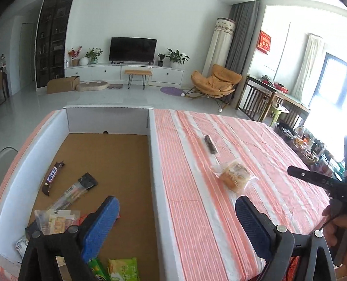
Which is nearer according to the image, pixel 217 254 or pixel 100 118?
pixel 217 254

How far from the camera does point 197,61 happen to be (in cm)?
277.4

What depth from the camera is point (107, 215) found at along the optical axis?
0.08 metres

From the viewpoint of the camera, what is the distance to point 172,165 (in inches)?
15.78

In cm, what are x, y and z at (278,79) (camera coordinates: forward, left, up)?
(241.4, -218.4, 134.7)

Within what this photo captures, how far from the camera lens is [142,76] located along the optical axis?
2.56m

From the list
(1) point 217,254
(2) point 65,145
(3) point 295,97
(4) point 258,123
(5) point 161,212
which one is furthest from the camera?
(3) point 295,97

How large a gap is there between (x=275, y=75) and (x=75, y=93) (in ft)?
12.38

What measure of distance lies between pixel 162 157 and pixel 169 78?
2.64 meters

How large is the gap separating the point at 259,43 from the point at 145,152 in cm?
269.5

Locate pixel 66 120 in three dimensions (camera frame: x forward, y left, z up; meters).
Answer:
(0.396, 0.343, 0.074)

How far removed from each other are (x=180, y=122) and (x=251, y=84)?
228.4 cm

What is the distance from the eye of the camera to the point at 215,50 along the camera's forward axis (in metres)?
2.44

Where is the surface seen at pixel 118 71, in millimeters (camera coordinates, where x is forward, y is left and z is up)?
(2453, 1010, 1302)

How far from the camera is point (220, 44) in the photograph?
2.33 meters

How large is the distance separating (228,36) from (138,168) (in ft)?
9.74

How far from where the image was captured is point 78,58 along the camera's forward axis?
2.21m

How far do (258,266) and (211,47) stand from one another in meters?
3.14

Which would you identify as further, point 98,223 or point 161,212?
point 161,212

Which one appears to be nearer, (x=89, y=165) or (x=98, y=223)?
(x=98, y=223)

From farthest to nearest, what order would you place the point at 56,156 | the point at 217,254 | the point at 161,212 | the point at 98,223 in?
the point at 56,156, the point at 217,254, the point at 161,212, the point at 98,223

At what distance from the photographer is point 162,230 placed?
16.1 centimetres

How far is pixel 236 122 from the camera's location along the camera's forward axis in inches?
29.89
